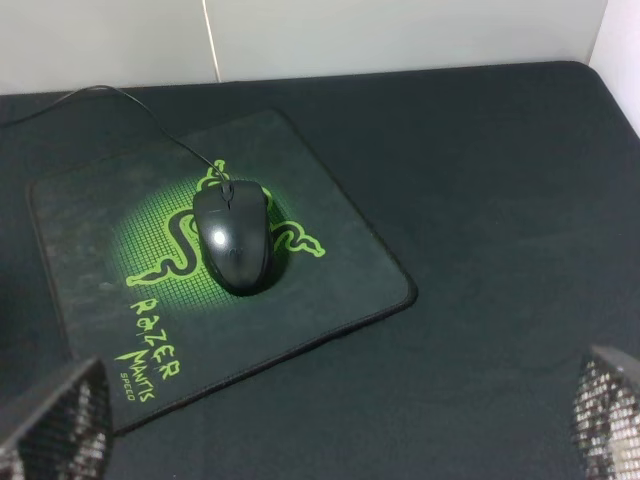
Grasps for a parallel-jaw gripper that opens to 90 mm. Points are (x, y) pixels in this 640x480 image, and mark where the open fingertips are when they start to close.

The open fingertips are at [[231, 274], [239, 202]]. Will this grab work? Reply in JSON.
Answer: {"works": false, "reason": "too_narrow"}

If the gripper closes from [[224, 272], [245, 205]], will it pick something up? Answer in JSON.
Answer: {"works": false, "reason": "too_narrow"}

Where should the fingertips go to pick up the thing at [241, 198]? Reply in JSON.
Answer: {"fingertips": [[186, 245], [284, 228]]}

